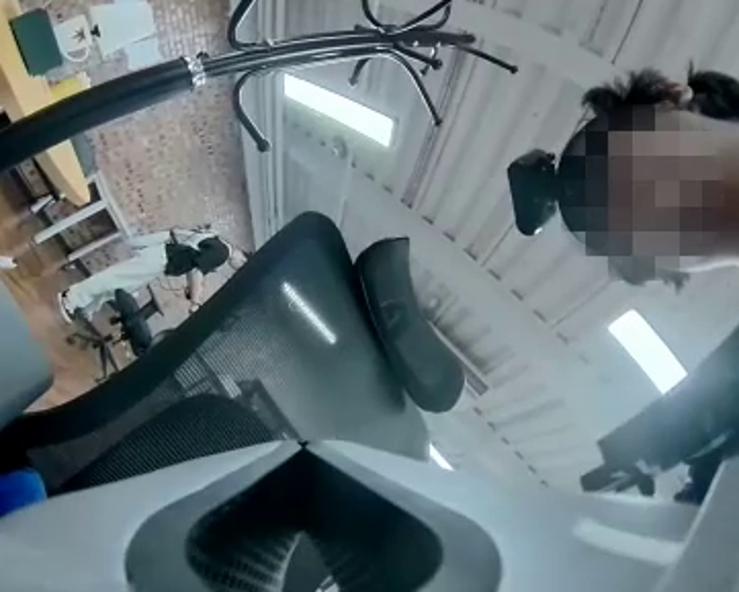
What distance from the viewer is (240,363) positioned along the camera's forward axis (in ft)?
1.086

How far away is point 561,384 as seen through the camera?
218.8cm

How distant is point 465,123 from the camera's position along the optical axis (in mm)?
1958

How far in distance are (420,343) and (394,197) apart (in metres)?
2.386

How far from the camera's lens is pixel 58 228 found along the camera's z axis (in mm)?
1740

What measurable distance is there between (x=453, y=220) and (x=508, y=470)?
2813 mm

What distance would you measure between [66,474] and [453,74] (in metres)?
2.449

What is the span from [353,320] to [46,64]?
33.12 inches

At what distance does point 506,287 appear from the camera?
2.455m

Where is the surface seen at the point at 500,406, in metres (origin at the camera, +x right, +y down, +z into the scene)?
(1.385, 1.136, 3.157)

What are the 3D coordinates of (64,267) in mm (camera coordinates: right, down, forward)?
(-2724, -240, 1940)

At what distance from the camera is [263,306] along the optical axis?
361 mm

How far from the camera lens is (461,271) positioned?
2.521m

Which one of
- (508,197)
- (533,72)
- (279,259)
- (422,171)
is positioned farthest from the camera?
(422,171)

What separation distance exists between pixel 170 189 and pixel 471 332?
3351 mm

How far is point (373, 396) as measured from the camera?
0.501 meters

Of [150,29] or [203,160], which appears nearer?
[150,29]

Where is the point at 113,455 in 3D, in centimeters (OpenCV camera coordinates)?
(-23.9, 16.4, 21.8)

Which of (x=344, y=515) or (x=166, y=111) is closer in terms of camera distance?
(x=344, y=515)

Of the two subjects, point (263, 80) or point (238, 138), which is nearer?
point (263, 80)

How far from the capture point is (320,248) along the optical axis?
1.455 ft

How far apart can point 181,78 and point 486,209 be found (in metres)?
2.256

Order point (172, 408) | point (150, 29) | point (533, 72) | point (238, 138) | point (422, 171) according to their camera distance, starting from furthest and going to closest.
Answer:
point (238, 138)
point (422, 171)
point (533, 72)
point (150, 29)
point (172, 408)
